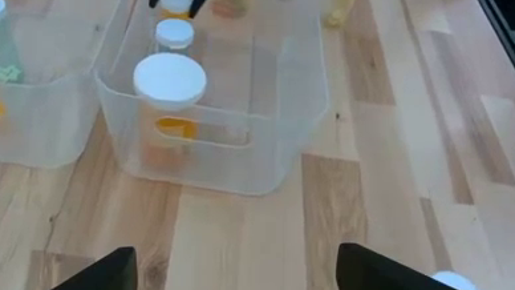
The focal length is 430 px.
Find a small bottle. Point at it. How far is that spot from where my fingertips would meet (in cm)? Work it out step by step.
Where the fingertips would meet: pixel (235, 264), depth ≈ 11.0 cm
Small bottle: pixel (169, 77), depth ≈ 26.4 cm
Ahead = object depth - fingertip depth = 26.4 - 11.0 = 15.4 cm
Right of the fingertips ≈ -2.6 cm
Down from the fingertips ≈ -8.7 cm
Distance = √(ahead² + right² + down²) = √(15.4² + (-2.6)² + (-8.7)²) = 17.9 cm
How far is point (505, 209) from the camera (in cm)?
32.3
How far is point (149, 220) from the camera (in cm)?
28.6
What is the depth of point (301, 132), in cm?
25.1
